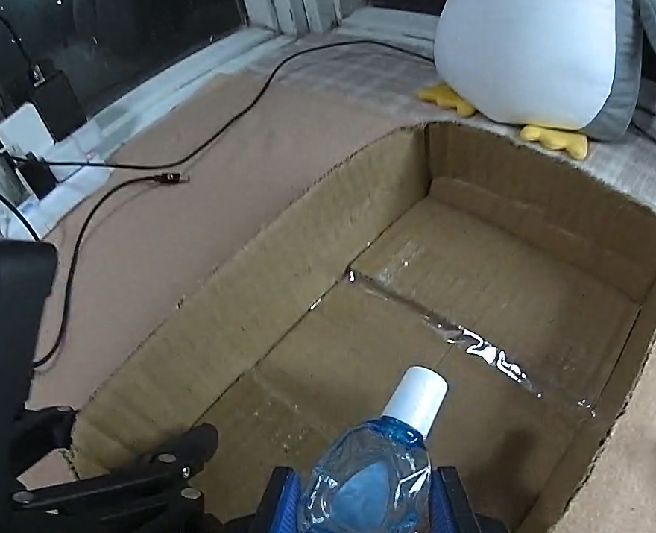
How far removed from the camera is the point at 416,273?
0.26 metres

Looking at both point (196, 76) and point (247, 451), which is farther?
point (196, 76)

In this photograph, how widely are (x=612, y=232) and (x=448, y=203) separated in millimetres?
110

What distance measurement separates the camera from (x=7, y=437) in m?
0.09

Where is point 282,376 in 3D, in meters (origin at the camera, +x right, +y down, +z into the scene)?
(-0.024, 0.057, 0.233)

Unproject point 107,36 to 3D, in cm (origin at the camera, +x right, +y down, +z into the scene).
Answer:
(-25.6, -28.2, 44.9)

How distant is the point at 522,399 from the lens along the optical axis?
198mm

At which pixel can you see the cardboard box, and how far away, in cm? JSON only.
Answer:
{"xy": [560, 447], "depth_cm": 17.9}

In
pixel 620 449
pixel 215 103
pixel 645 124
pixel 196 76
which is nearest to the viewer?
pixel 620 449

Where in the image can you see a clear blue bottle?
(369, 501)

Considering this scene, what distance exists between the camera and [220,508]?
0.19 m

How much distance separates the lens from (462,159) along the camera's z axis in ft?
0.88

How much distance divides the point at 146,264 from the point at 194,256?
0.04 m

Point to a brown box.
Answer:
[636,357]

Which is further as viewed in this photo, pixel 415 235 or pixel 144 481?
pixel 415 235

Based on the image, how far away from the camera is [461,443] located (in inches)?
7.53

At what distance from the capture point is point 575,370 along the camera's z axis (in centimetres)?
20.1

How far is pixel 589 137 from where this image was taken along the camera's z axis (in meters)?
0.33

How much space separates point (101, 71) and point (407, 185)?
1.341 ft

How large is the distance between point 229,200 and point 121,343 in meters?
0.14
